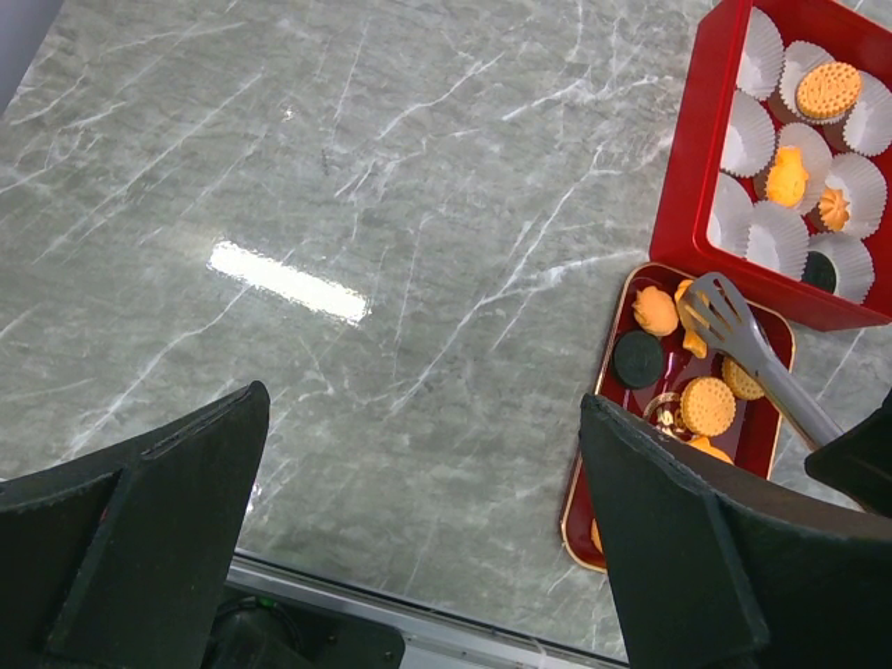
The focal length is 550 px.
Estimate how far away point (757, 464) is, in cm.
44.4
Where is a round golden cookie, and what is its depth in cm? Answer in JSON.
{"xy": [707, 400], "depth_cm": 43.7}
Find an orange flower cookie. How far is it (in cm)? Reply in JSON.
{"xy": [831, 208], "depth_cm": 48.7}
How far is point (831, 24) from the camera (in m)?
0.467
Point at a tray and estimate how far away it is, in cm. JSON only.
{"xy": [750, 439], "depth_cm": 45.3}
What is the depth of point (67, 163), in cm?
35.5
